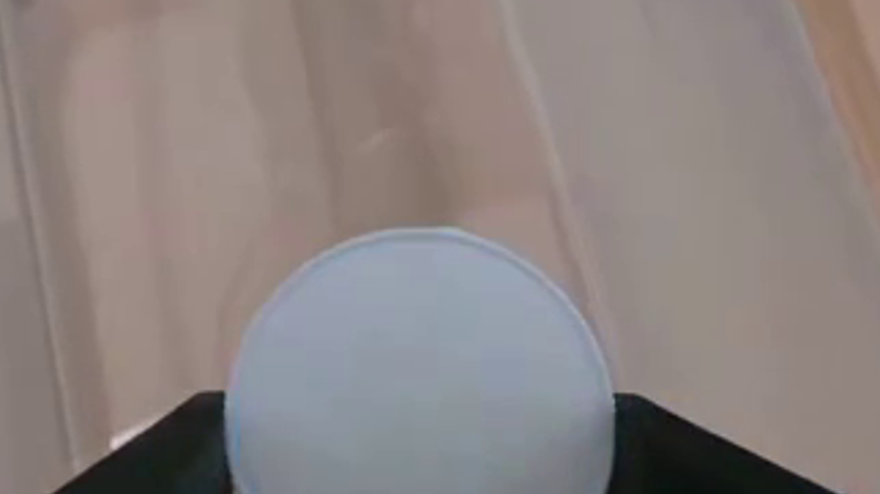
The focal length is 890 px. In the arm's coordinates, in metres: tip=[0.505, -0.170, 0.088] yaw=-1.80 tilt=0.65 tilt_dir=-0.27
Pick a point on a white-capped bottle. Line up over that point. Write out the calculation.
White-capped bottle: pixel (416, 457)
Where the gripper would land: (427, 426)
Offset right in the image ≈ -0.002 m
Offset up in the image ≈ -0.005 m
Image right, in the arm's axes = (cos(yaw), sin(yaw)) = (cos(-1.80), sin(-1.80)) = (-0.227, -0.974)
Image up, in the arm's axes = (-sin(yaw), cos(yaw)) = (0.974, -0.227)
Move = offset right × image right + offset up × image up = -0.002 × (-0.227, -0.974) + (-0.005) × (0.974, -0.227) = (-0.004, 0.003) m
New position = tip + move = (0.505, -0.170) + (-0.004, 0.003) = (0.501, -0.167) m
Length of the move = √((-0.004)² + 0.003²) = 0.005 m
Lined up before the move (within 0.02 m)? 0.005 < 0.02, so yes
